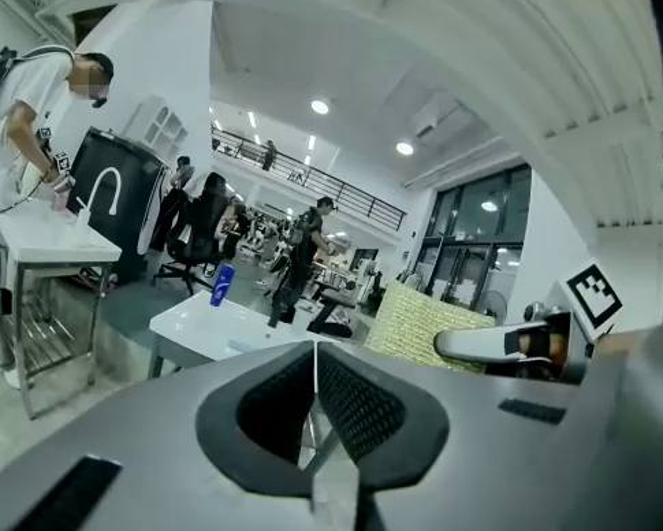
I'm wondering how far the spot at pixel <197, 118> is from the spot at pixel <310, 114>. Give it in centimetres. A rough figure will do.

399 cm

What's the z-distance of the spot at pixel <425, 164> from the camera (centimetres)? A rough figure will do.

606 cm

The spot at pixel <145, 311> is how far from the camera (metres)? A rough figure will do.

1.12 m

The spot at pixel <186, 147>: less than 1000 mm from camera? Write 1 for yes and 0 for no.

0

